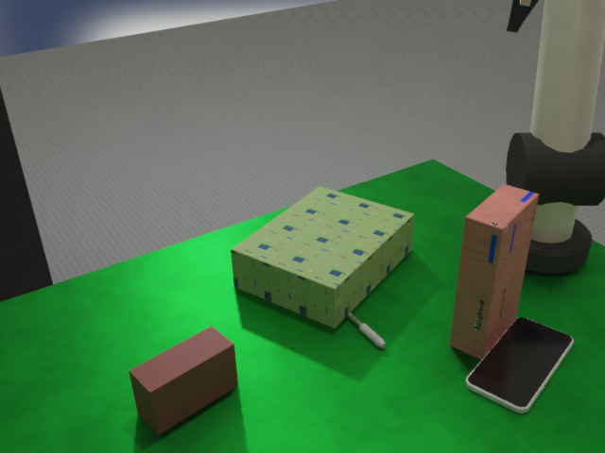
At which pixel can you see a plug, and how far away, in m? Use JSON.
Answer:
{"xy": [368, 331], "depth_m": 0.789}

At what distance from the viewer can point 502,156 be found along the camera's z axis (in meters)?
2.981

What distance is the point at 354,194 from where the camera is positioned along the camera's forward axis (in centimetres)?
110.7

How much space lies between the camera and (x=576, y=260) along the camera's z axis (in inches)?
35.08

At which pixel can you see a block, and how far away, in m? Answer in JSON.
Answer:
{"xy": [184, 378], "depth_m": 0.667}

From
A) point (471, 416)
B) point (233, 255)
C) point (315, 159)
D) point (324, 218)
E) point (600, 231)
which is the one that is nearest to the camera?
point (471, 416)

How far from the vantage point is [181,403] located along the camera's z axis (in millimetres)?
678

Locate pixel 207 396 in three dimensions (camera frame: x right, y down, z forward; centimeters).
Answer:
(-10.2, 18.3, 70.2)

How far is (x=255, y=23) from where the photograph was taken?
16.973 ft

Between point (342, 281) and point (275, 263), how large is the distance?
0.301ft

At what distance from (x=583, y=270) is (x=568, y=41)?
0.313 m

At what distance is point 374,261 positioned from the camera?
0.855 m

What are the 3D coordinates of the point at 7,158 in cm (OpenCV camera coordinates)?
(-68.0, -15.8, 151.0)

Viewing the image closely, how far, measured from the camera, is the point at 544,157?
83.9 centimetres

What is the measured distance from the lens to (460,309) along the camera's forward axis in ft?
2.440

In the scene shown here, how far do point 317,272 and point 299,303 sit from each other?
50 millimetres

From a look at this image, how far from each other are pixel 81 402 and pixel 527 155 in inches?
24.16

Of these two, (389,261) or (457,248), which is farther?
(457,248)

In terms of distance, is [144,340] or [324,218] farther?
[324,218]
